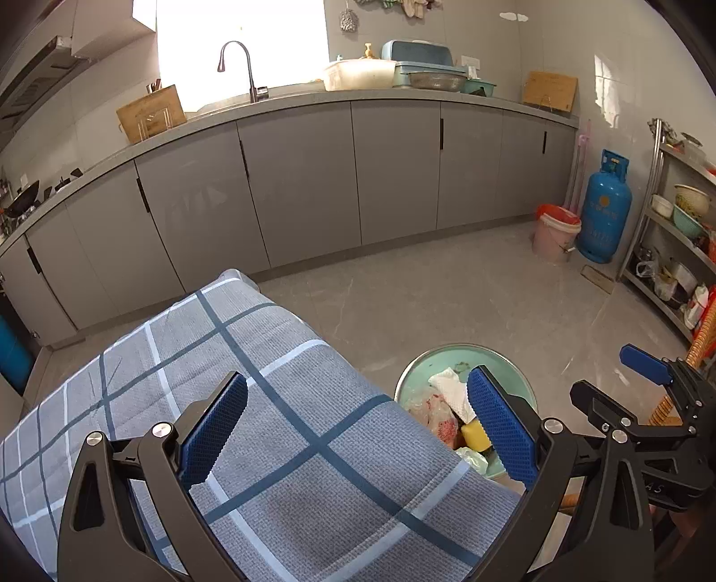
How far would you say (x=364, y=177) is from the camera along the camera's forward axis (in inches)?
42.55

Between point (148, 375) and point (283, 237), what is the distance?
92.3 centimetres

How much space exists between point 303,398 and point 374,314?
31.81 inches

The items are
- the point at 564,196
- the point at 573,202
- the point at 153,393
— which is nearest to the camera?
the point at 153,393

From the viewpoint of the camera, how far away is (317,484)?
0.193m

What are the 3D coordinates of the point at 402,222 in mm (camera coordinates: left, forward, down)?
(-228, 1278, -343)

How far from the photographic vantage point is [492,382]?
9.3 centimetres

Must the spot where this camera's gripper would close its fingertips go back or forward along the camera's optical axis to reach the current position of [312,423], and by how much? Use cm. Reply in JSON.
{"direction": "forward", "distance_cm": 10.8}

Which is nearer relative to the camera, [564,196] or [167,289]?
[167,289]

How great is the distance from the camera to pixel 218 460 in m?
0.205

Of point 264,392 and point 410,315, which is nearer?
point 264,392

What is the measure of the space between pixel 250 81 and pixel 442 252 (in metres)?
1.325

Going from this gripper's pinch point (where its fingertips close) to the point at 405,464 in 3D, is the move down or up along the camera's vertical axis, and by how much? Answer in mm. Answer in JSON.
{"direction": "down", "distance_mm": 109}

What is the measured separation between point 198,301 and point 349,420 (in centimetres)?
30.4

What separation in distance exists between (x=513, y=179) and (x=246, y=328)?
160.8 cm

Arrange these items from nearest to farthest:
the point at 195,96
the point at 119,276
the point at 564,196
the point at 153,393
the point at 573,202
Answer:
1. the point at 153,393
2. the point at 119,276
3. the point at 195,96
4. the point at 573,202
5. the point at 564,196

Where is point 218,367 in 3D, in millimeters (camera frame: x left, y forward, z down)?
(162, 293, 87)

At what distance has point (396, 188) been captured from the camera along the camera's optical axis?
3.797 ft

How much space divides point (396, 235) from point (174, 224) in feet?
3.315

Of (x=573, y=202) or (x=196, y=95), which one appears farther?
(x=573, y=202)

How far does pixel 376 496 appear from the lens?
180 mm

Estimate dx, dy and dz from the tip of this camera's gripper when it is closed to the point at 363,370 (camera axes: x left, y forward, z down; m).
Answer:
(-0.027, 0.741, 0.214)

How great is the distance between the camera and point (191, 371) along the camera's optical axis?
0.287 m

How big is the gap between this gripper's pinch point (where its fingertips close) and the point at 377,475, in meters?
0.134

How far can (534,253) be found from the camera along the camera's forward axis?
131.1cm

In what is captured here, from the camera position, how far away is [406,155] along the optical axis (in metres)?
1.068

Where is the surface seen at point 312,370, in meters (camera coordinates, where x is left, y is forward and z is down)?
(0.045, 0.286, 0.082)
